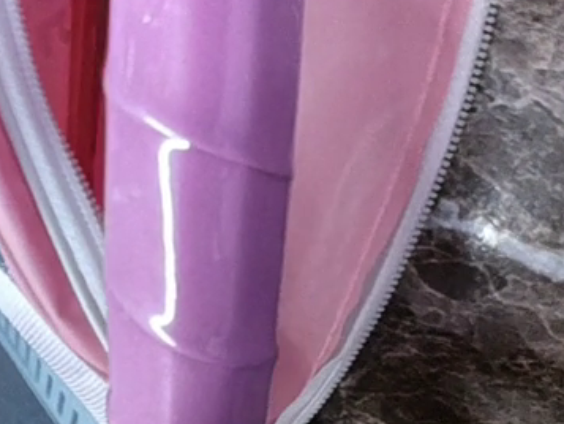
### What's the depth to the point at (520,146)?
about 9.4 centimetres

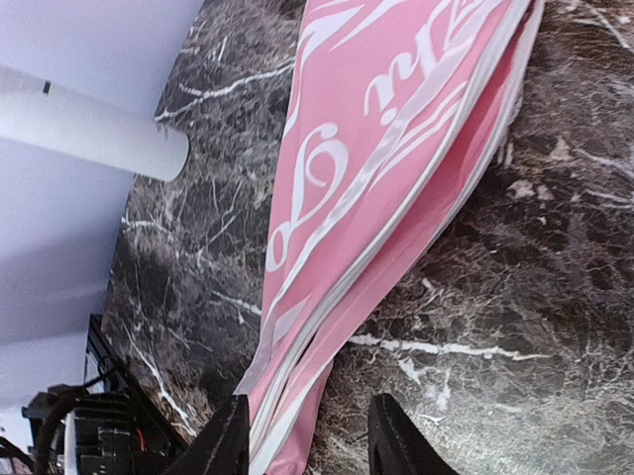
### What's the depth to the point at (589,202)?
about 14.7 centimetres

